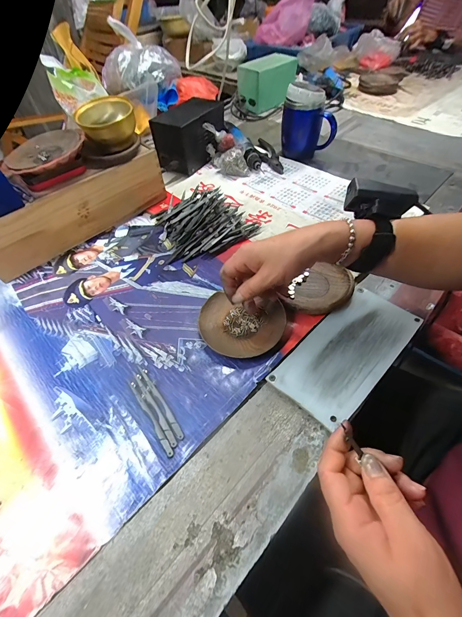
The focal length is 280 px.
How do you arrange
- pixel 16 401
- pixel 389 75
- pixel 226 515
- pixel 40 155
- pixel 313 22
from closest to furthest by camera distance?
1. pixel 226 515
2. pixel 16 401
3. pixel 40 155
4. pixel 389 75
5. pixel 313 22

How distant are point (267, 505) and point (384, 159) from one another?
713 mm

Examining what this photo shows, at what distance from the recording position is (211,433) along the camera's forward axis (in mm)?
301

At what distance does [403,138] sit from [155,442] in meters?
0.84

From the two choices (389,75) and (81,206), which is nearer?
(81,206)

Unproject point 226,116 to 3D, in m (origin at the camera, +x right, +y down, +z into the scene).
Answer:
(-0.013, -0.556, 0.801)

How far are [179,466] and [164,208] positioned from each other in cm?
46.9

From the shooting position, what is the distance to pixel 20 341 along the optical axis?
0.39m

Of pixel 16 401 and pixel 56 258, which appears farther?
pixel 56 258

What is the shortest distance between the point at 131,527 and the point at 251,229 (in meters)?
0.43

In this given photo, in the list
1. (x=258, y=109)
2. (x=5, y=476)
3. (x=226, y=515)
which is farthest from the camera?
(x=258, y=109)

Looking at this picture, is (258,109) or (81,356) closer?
(81,356)

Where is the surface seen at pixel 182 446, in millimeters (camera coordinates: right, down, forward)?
(-52, 146, 293)

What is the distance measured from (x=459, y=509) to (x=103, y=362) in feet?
1.38

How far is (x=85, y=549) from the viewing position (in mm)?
249

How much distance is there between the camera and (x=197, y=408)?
0.32 metres

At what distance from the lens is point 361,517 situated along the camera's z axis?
0.20 metres

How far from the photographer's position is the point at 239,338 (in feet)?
1.20

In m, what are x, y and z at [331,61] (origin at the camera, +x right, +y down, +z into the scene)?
(0.328, -0.803, 0.904)

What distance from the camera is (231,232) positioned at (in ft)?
1.61

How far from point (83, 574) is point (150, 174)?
1.848 ft

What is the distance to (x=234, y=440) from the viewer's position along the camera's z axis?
11.68 inches

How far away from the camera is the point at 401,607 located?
0.558 feet
